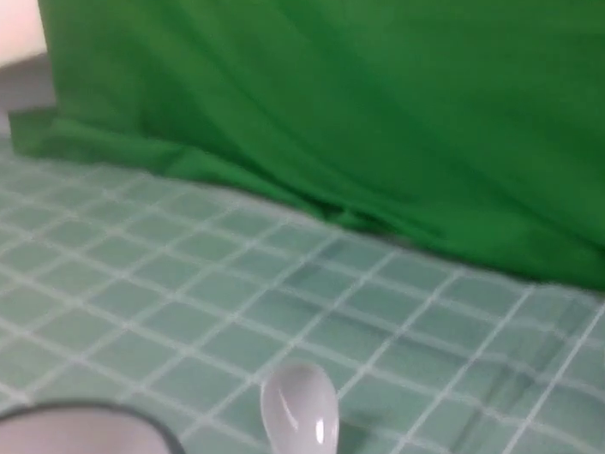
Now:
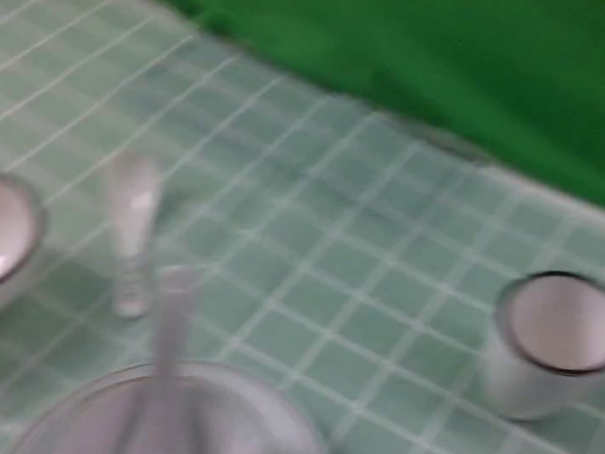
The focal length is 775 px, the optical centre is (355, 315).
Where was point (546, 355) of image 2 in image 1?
out of view
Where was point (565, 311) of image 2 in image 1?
out of view
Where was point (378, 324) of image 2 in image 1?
out of view
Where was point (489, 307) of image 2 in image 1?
out of view
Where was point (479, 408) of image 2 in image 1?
out of view
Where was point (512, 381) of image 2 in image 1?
out of view
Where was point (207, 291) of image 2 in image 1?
out of view
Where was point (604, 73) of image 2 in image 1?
out of view
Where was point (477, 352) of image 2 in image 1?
out of view
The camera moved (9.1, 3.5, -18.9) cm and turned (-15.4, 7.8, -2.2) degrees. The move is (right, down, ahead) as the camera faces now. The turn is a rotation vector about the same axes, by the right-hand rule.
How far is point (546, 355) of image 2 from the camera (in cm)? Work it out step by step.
Same point in image 1: out of view, so can't triangulate
Depth ≈ 45.0 cm
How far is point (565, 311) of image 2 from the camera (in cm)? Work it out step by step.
Same point in image 1: out of view, so can't triangulate
Depth ≈ 46.0 cm
